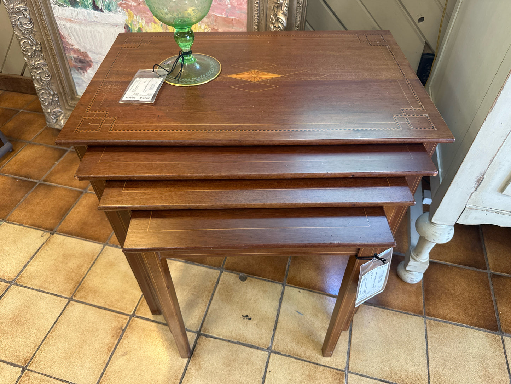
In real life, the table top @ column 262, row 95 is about 52.9 centimetres long.
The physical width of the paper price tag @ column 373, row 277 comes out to 4.3 centimetres.
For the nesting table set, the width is 52.9 centimetres.
